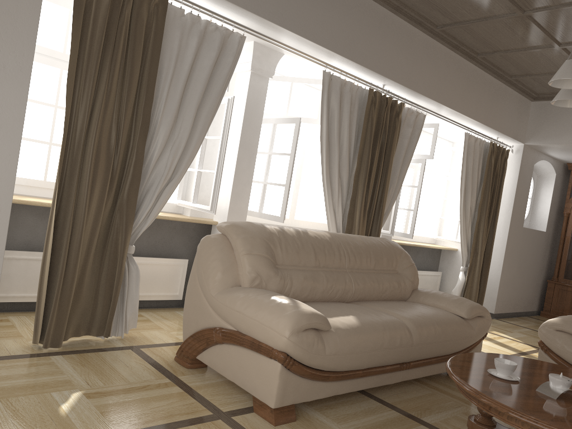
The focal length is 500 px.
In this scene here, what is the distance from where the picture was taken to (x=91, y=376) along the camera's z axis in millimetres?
2589

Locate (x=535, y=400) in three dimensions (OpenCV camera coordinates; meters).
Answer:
(1.08, 0.81, 2.14)

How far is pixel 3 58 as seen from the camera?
96.8 inches

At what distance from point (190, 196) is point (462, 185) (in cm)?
332

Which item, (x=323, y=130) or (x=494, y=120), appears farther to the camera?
(x=494, y=120)

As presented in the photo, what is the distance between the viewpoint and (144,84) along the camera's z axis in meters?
3.08

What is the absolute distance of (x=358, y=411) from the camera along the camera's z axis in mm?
2705

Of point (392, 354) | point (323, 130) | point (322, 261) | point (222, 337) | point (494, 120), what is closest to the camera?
point (222, 337)

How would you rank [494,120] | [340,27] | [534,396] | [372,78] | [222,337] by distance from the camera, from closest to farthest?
[534,396] < [222,337] < [340,27] < [372,78] < [494,120]

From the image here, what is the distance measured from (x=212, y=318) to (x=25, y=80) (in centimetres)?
159

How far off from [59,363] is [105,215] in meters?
0.89

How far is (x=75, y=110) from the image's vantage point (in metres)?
2.85

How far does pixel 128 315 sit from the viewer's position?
328 cm

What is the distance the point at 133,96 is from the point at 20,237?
133 centimetres

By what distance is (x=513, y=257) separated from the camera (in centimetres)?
664

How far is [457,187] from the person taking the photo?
7046 mm

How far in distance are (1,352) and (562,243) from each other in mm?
7239

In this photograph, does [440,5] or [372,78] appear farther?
[372,78]

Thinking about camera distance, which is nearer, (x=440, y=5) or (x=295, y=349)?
(x=295, y=349)

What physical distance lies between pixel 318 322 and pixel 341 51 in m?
2.43

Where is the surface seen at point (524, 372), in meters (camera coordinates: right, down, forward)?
(1.24, 0.82, 2.58)

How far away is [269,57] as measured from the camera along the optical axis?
4149 mm

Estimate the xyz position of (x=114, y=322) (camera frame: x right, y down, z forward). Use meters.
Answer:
(-1.12, 0.71, 3.25)
